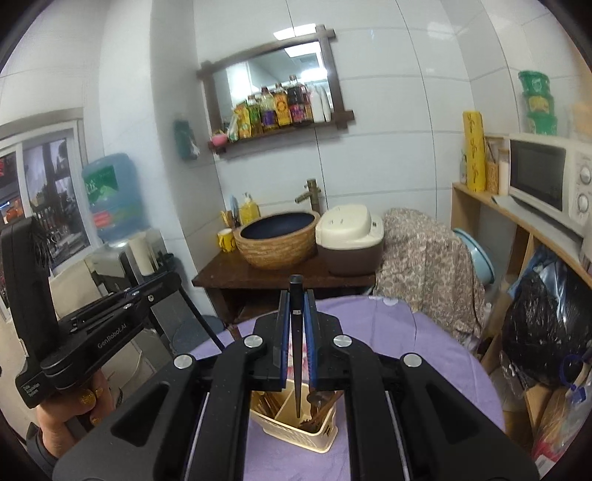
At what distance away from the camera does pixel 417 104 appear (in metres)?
0.847

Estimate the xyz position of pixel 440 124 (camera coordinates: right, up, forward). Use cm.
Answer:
(71.8, 57.0, 85.7)

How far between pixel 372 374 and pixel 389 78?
3.941 feet

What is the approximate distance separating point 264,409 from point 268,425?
0.105 ft

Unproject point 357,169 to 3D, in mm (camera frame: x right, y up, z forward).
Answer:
(302, 347, 1060)

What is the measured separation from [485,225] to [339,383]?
1.313m

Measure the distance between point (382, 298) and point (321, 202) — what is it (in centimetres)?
68.6

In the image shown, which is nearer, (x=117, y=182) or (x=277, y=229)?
(x=117, y=182)

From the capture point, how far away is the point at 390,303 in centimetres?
56.6

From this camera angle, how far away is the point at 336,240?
0.703 metres

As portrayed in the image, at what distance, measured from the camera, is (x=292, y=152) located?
1092 millimetres

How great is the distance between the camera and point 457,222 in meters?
1.010

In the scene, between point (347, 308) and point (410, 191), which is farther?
point (410, 191)

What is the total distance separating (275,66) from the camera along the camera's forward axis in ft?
2.991

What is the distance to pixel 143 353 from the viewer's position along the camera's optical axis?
1.020 meters

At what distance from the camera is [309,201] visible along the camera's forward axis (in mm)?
1167

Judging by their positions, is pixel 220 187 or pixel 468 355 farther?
pixel 220 187
